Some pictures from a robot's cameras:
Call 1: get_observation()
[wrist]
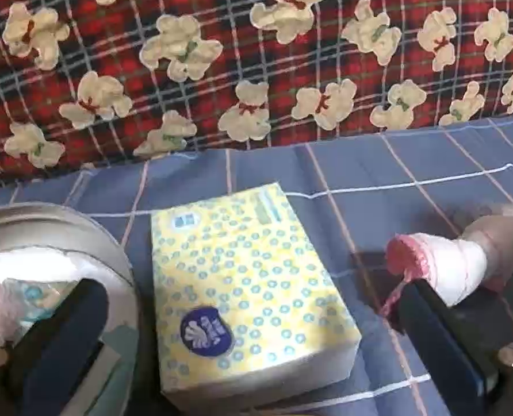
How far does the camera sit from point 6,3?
22.3 cm.
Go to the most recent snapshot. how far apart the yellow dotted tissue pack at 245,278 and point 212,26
23.5 cm.
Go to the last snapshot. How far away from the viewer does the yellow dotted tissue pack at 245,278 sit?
17.5 cm.
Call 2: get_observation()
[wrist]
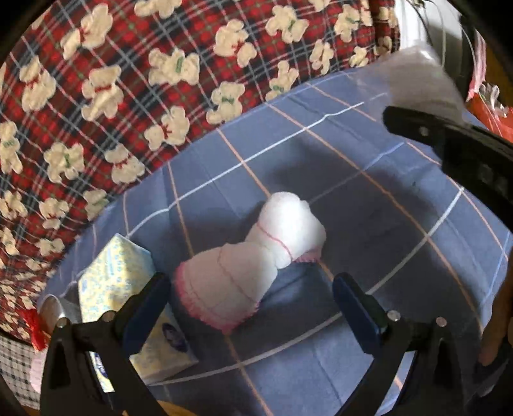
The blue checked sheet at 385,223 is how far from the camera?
13.5 cm.
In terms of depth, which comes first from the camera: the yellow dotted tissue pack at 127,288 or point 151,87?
The yellow dotted tissue pack at 127,288.
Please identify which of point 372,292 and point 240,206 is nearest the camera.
Point 372,292.
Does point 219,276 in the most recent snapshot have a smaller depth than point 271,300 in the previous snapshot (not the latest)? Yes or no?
Yes.
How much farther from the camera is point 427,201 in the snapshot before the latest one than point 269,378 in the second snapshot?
18.6 cm.
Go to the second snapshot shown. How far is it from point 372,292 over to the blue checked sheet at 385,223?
5.8 cm.
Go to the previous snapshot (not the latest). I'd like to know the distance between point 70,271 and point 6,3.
25.4 cm.
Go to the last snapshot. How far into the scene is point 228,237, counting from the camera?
17.7 cm.
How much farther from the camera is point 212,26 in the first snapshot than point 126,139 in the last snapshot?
7.0 cm.
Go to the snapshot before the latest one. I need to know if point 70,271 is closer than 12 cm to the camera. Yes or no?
No.
